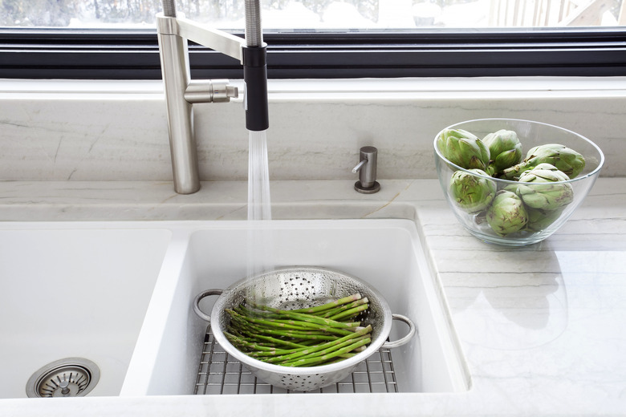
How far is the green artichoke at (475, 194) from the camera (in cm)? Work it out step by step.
Edges: (449, 191), (496, 191)
Real size ≈ 7.0 cm
Size in the image = 496 - 449 = 47 px
Focal length ≈ 590 px
Distance from the camera = focal length · real size / size in the image = 590 · 7.0 / 47 = 87.9 cm
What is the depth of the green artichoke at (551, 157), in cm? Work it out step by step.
Edges: (504, 169), (584, 167)
Real size ≈ 12.7 cm
Size in the image = √((584 - 504)² + (169 - 167)²) = 80 px
Distance from the camera = focal length · real size / size in the image = 590 · 12.7 / 80 = 93.7 cm
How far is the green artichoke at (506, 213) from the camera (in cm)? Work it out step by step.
Edges: (504, 190), (504, 236)
Real size ≈ 6.8 cm
Size in the image = 236 - 190 = 46 px
Distance from the camera = focal length · real size / size in the image = 590 · 6.8 / 46 = 87.2 cm
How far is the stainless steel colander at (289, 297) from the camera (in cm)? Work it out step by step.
Edges: (193, 300), (415, 332)
Real size ≈ 37.9 cm
Size in the image = √((415 - 193)² + (332 - 300)²) = 224 px
Distance from the camera = focal length · real size / size in the image = 590 · 37.9 / 224 = 99.8 cm
